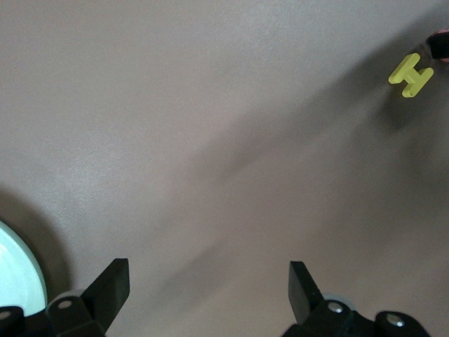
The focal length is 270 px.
To point right at the green plate at (14, 277), I need to shift 19 cm to the left and 4 cm down.
Ignoring sideways offset, the green plate at (14, 277) is ahead of the fingertips along the approach axis by 8 cm.
